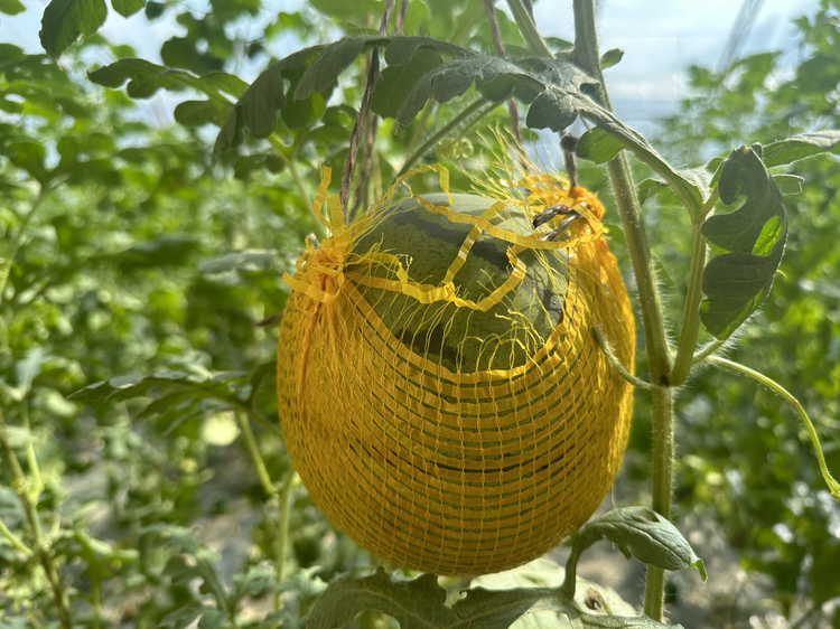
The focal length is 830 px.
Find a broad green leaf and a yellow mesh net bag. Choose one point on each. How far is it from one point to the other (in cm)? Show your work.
Broad green leaf: pixel (439, 615), depth ~ 41.4 cm
Yellow mesh net bag: pixel (458, 374), depth ~ 37.3 cm
Difference in the image plane ~ 12.3 cm
Depth difference = 41.4 - 37.3 = 4.1 cm
Distance = sqrt(difference in the image plane**2 + depth difference**2) = sqrt(12.3**2 + 4.1**2) = 13.0 cm
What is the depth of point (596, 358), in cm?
39.6
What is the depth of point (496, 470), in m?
0.380
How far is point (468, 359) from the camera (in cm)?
37.6
